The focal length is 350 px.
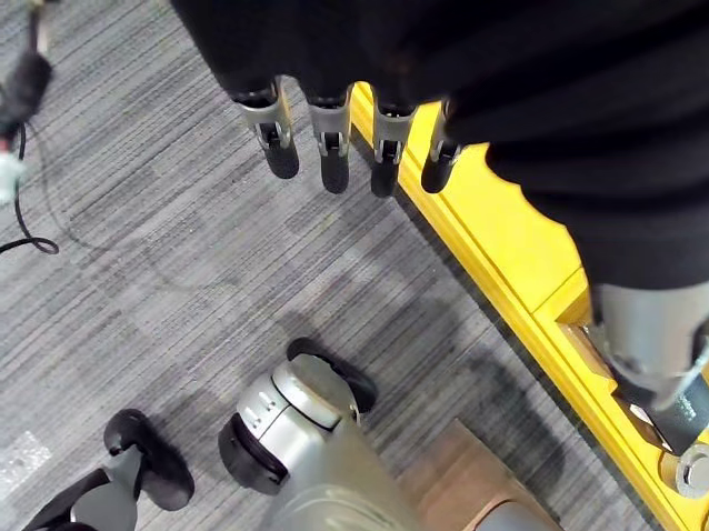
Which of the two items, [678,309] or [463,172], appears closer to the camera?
[678,309]

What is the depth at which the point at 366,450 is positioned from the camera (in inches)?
9.34

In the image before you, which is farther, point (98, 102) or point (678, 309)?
point (98, 102)

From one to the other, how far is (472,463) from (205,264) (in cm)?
58.6

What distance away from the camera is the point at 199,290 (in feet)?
2.04

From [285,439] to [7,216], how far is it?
656 millimetres

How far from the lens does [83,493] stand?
1.197ft

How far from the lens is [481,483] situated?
543 mm

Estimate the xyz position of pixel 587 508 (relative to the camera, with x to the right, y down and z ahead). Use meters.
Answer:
(0.482, 0.503, 0.683)

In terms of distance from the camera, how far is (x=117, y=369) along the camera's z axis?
0.60 metres

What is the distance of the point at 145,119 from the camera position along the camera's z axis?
63.6cm

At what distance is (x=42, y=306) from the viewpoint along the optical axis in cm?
59.0

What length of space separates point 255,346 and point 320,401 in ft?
1.22

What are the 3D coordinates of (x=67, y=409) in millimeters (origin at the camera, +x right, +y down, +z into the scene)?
(-480, 242, 581)

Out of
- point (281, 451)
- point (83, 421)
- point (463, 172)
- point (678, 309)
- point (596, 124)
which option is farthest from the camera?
point (83, 421)

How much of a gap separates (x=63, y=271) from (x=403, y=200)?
601 millimetres

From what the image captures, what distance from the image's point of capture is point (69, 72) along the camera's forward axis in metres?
0.62
